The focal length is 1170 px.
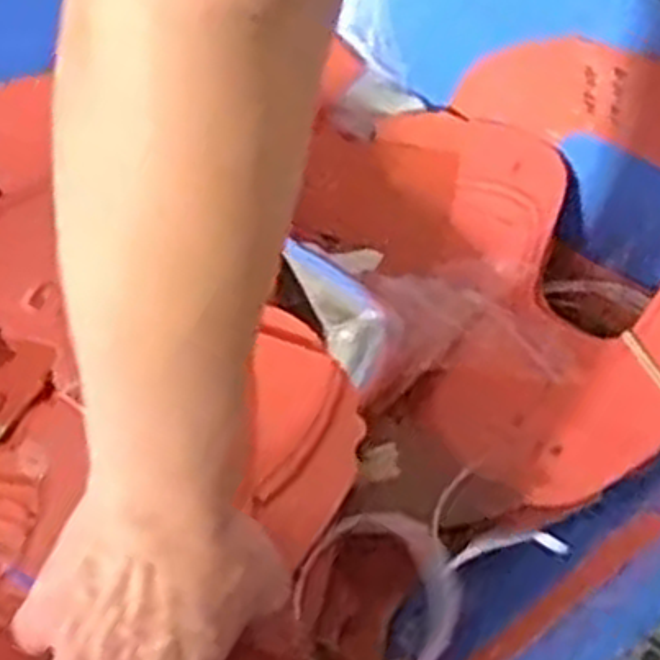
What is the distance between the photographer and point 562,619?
0.466 metres

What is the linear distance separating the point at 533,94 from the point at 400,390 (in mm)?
181

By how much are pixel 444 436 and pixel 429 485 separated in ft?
0.095

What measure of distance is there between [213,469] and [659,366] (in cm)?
26.9

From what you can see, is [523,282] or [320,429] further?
[523,282]

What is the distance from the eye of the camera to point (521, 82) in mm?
654

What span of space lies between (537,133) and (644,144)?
6.5cm

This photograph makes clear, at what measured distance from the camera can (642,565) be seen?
1.485 feet

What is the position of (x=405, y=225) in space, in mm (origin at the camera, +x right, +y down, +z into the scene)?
(44, -61, 685)

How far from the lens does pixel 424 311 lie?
63.4 centimetres

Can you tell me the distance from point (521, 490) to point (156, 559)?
0.738 feet

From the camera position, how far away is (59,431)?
55.6 centimetres

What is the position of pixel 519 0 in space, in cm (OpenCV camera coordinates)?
(10.5, -18.1, 64.7)

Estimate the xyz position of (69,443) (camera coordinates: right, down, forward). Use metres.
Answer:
(-0.123, 0.053, 0.553)

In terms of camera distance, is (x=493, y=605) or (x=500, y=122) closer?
(x=493, y=605)

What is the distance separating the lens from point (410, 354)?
62.6cm

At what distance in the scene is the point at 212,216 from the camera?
0.309 metres

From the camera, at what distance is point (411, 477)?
614mm

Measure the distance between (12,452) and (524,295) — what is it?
0.918ft

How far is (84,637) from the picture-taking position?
0.455m
